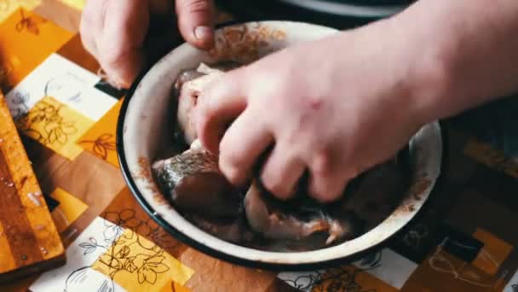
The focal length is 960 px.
the enamel bowl at pixel (158, 131) measured width ... 0.240 meters
depth of the fish piece at pixel (293, 219) ... 0.722 meters
the enamel bowl at pixel (158, 131) distance from viewpoint ... 0.780 meters
